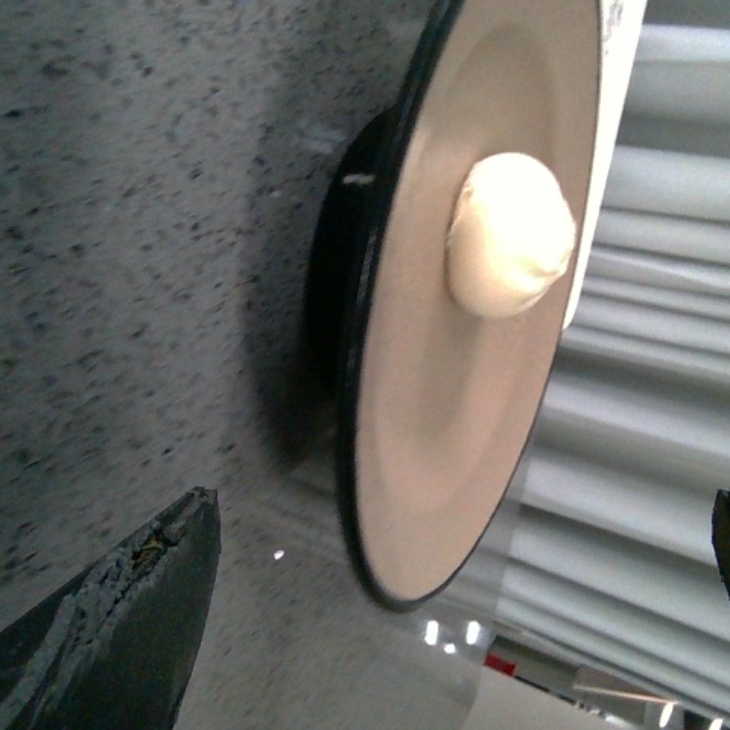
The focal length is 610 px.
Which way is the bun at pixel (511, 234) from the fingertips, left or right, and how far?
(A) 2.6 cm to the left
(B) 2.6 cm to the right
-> B
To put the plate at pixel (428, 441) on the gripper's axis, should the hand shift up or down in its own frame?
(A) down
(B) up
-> A
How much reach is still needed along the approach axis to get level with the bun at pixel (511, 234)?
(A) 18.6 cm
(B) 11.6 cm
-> B
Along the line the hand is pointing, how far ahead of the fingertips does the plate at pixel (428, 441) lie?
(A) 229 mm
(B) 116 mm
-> B
